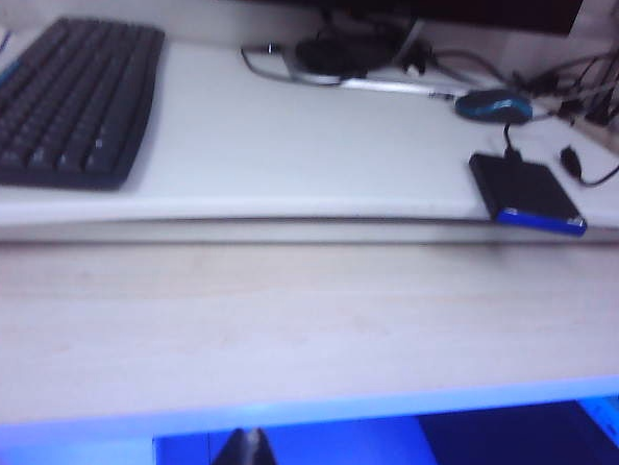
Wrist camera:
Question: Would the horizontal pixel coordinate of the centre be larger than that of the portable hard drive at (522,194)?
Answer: no

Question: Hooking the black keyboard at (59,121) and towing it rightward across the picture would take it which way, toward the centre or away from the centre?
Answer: toward the centre

